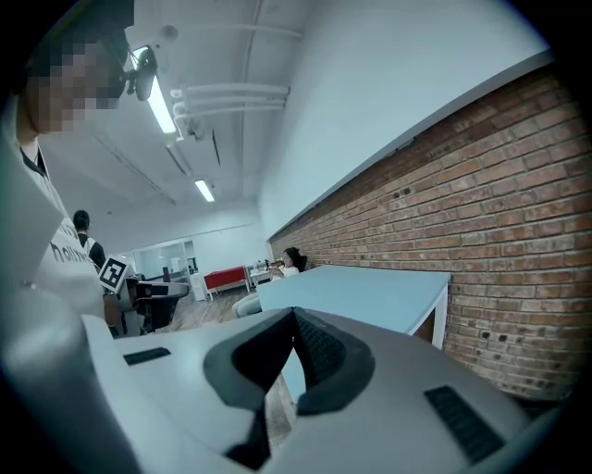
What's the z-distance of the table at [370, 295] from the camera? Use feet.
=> Around 1.9 ft.
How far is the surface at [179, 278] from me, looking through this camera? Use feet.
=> Around 13.2 ft.
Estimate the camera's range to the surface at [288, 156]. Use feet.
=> Around 5.4 ft.
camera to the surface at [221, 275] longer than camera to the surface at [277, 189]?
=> Yes.
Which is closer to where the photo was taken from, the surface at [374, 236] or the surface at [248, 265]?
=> The surface at [374, 236].
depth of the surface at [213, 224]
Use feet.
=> Around 13.9 ft.
